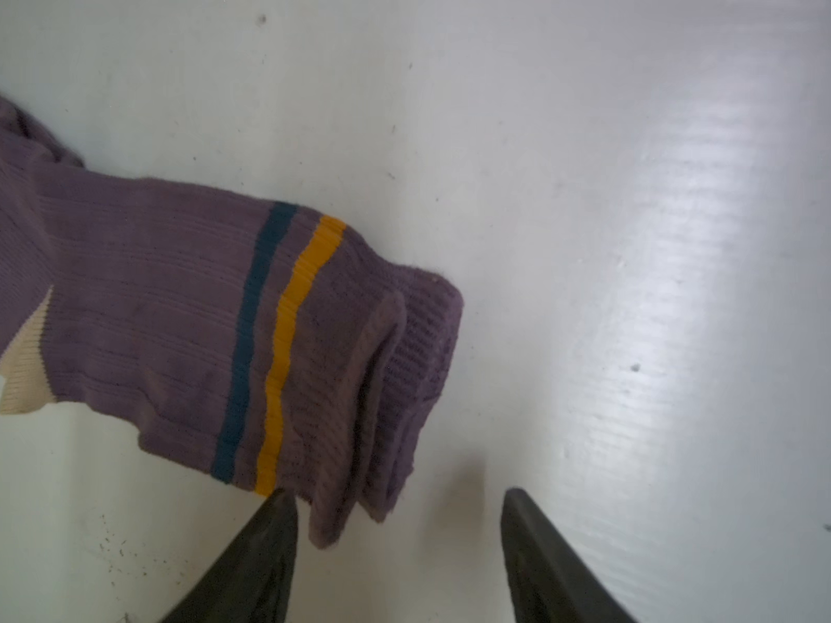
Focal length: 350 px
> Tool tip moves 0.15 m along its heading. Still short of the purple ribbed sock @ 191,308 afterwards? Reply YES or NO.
NO
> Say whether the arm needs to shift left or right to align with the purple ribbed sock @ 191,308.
left
